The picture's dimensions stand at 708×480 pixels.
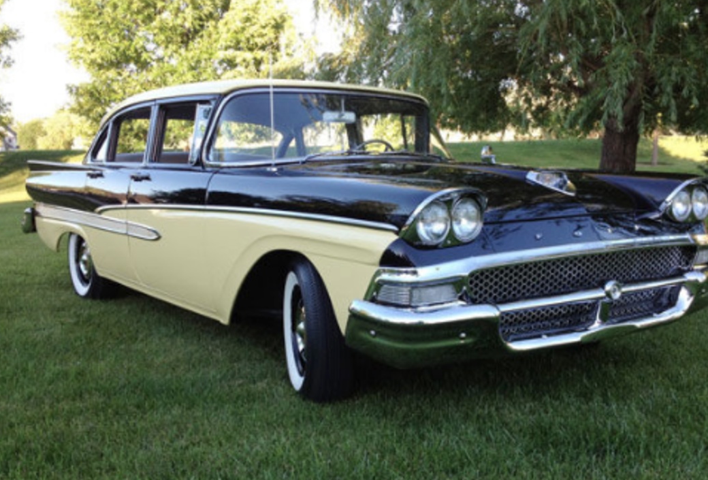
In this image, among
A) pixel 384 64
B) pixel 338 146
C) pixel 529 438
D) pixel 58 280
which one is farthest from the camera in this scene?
pixel 384 64

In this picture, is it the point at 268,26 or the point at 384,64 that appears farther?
the point at 268,26

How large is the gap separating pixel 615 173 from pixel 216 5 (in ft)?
68.2

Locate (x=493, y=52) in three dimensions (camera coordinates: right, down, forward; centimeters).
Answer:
(167, -224, 795)

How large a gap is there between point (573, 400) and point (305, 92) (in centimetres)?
221

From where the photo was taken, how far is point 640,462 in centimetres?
233

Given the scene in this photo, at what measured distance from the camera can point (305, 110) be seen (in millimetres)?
3853

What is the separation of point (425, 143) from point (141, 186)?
1854 mm

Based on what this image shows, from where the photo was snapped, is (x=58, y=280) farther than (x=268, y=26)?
No

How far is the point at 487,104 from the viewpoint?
8.62 metres

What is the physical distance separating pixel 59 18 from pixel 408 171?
73.0ft

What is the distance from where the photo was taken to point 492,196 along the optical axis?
284cm

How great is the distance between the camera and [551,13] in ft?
21.7

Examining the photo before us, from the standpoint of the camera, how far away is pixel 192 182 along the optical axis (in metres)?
3.67

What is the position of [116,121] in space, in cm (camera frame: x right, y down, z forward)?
(-182, -91, 513)

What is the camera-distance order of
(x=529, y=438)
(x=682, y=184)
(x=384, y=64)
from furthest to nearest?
1. (x=384, y=64)
2. (x=682, y=184)
3. (x=529, y=438)

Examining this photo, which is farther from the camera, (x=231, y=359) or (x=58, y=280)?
(x=58, y=280)

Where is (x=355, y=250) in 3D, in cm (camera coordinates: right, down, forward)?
(1, 4, 262)

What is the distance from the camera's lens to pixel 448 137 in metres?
7.29

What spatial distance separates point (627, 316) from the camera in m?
2.93

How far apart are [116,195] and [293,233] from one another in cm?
197

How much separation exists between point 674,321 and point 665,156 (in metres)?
42.9

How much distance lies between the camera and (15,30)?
85.5ft
